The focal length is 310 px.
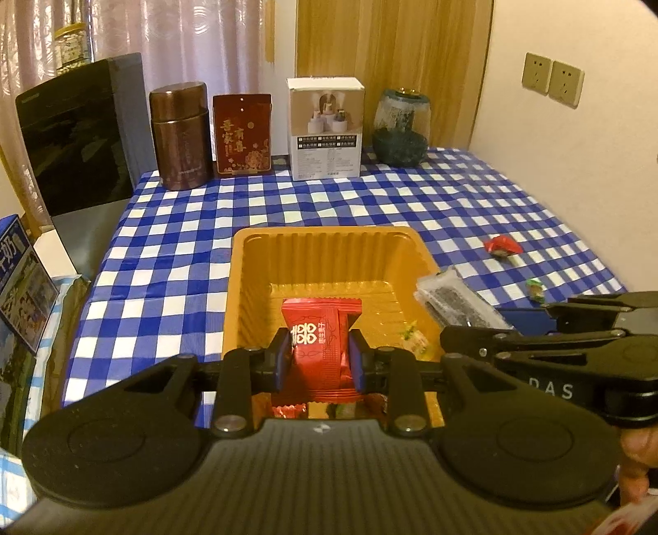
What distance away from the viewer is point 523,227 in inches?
19.29

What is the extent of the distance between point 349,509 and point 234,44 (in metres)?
1.519

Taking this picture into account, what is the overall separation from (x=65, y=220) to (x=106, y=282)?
1.848 ft

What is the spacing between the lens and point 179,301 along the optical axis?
331mm

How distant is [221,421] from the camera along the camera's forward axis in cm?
6.0

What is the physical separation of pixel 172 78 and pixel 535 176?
4.823 feet

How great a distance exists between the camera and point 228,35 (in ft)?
3.454

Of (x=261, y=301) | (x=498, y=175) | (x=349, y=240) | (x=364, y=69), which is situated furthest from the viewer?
(x=498, y=175)

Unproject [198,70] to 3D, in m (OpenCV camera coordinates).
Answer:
(-0.562, -0.873, 1.139)

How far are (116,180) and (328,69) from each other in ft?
1.925

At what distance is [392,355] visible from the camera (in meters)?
0.102

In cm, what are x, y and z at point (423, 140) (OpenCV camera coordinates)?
(22.4, -25.7, 60.0)

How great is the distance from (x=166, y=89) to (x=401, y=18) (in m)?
0.518

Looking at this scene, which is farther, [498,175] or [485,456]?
[498,175]

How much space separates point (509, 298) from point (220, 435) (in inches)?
16.04

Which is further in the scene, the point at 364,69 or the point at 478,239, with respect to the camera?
the point at 364,69

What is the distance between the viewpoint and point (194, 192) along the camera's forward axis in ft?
1.724

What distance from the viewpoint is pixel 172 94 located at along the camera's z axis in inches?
16.96

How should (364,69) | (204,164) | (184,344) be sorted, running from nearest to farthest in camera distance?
1. (184,344)
2. (204,164)
3. (364,69)

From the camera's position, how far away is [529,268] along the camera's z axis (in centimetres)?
40.3

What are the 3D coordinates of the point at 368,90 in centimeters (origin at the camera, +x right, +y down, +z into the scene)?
(11.0, -38.4, 61.5)

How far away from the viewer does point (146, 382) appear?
73 millimetres
